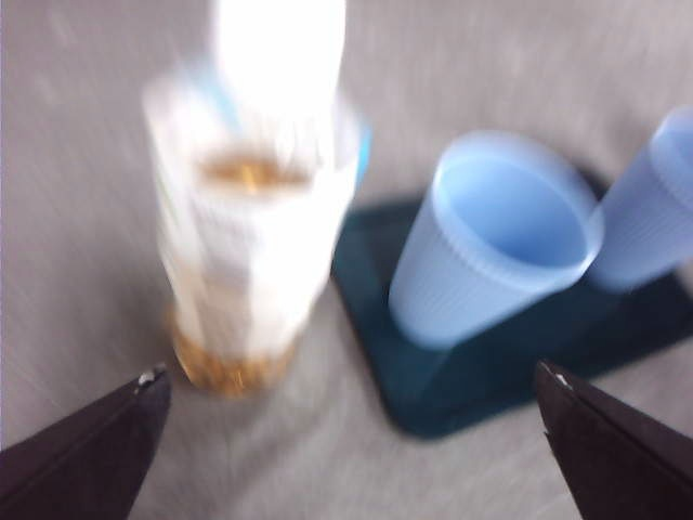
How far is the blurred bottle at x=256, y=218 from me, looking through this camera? 0.131 m
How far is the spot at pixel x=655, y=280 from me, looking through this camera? 0.375 m
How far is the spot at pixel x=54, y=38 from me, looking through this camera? 0.357 m
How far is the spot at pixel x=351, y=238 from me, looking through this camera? 0.327 m
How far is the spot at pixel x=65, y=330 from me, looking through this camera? 0.257 m
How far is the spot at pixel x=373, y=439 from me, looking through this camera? 0.266 m
